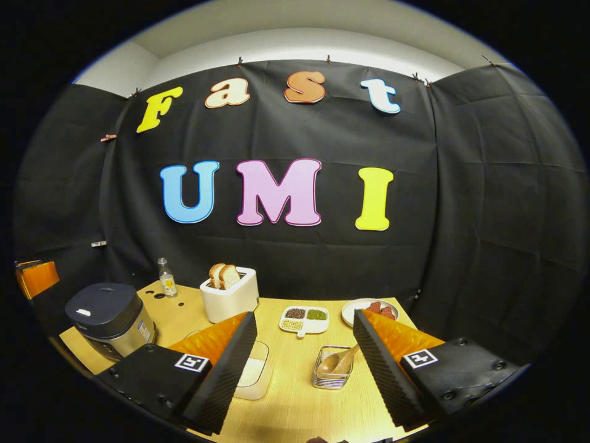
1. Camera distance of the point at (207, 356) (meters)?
0.071 meters.
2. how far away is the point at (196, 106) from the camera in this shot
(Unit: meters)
0.742 meters.
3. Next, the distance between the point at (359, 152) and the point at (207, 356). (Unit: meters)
0.918 meters.
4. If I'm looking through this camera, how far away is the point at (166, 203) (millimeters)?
784 millimeters.
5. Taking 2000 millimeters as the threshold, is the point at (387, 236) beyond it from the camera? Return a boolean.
False
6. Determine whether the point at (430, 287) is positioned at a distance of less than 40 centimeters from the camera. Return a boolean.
False
